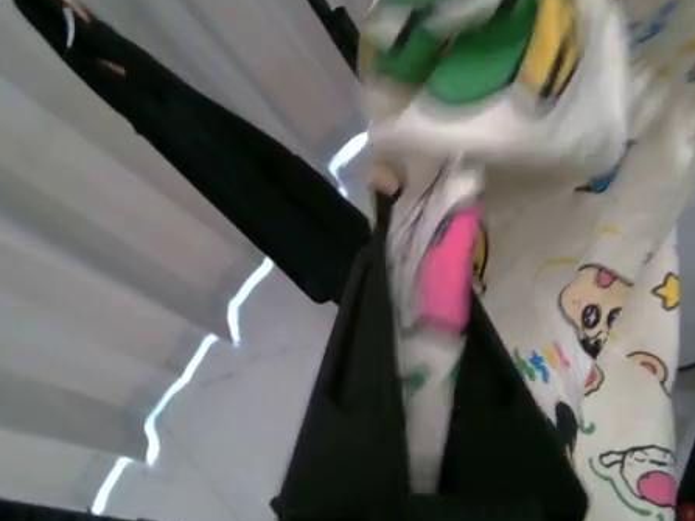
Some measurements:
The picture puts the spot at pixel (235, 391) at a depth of 1.43 m.
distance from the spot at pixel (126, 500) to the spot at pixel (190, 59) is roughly 1.21 m
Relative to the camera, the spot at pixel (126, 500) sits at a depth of 1.42 m.
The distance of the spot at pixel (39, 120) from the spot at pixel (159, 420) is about 0.90 m.
